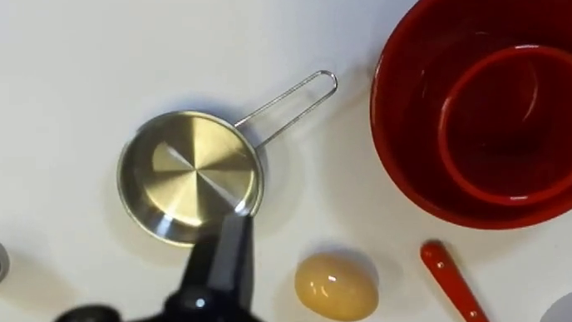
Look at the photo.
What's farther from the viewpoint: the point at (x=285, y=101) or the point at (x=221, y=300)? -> The point at (x=285, y=101).
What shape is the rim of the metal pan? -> Round.
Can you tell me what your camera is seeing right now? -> I see a white surface with a small shiny metal pan, a glossy red bowl, a tan egg-shaped object and part of a red handle, with my dark gripper at the bottom edge.
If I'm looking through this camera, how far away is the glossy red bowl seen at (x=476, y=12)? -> Approximately 37.4 cm.
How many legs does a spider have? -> A spider has eight legs.
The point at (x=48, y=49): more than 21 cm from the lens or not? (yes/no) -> Yes.
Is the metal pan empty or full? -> It's empty.
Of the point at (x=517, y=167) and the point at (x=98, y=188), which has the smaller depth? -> The point at (x=517, y=167).
